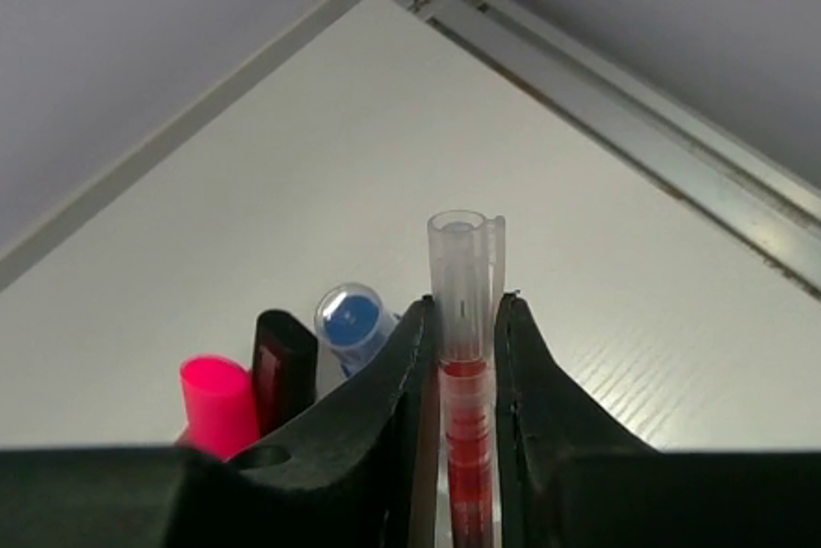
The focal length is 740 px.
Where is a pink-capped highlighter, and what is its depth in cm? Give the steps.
Position in the image: (216, 385)
Edges: (187, 407), (254, 405)
Apparent size = sqrt((254 - 187)**2 + (407 - 405)**2) = 67 px
Physical size ~ 2.0 cm
Depth = focal length * physical size / apparent size = 740 * 2.0 / 67 = 22.1 cm
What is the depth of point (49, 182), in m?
0.431
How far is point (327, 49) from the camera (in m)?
0.450
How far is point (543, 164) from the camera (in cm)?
37.5
